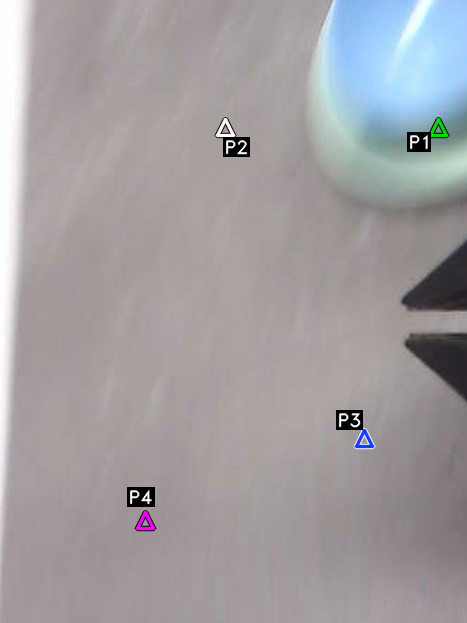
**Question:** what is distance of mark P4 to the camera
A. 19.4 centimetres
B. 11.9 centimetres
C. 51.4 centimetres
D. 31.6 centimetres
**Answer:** C

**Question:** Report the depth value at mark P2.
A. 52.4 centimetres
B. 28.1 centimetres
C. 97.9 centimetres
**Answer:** A

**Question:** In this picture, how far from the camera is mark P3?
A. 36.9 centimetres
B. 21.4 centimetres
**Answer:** A

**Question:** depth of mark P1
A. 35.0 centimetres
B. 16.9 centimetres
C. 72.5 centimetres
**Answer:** A

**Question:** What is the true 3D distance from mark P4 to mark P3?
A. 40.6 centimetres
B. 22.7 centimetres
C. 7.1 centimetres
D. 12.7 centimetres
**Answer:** B

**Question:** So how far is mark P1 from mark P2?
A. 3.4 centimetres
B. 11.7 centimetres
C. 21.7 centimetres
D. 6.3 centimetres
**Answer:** C

